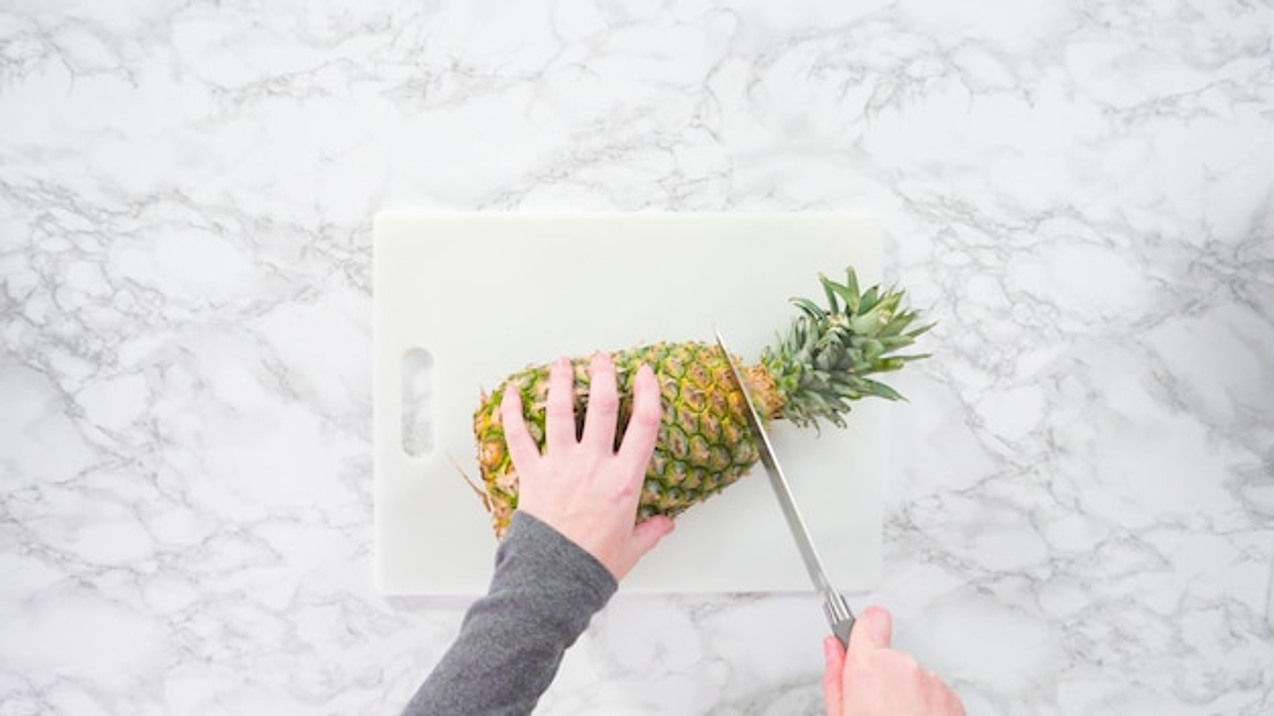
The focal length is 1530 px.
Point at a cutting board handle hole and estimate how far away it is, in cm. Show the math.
Position in the image: (418, 401)
Edge pixels: (418, 348), (418, 456)
Span in pixels = 456 − 348 = 108 px
True span ≈ 9.0 cm
Distance from the camera = focal length × true span / span in pixels = 1530 × 9.0 / 108 = 127.5 cm
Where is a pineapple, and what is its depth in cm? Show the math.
Position in the image: (715, 397)
Edge pixels: (483, 474), (927, 328)
Span in pixels = √((927 − 483)² + (474 − 328)²) = 467 px
True span ≈ 34.8 cm
Distance from the camera = focal length × true span / span in pixels = 1530 × 34.8 / 467 = 114.0 cm
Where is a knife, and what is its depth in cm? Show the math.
Position in the image: (794, 517)
Edge pixels: (717, 330), (847, 643)
Span in pixels = √((847 − 717)² + (643 − 330)²) = 339 px
True span ≈ 24.3 cm
Distance from the camera = focal length × true span / span in pixels = 1530 × 24.3 / 339 = 109.7 cm
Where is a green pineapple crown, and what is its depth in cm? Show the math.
Position in the image: (841, 350)
Edge pixels: (782, 407), (904, 291)
Span in pixels = √((904 − 782)² + (407 − 291)²) = 168 px
True span ≈ 12.5 cm
Distance from the camera = focal length × true span / span in pixels = 1530 × 12.5 / 168 = 113.8 cm
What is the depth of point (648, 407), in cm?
110.3
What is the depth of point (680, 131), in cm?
126.0
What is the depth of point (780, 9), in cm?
125.6
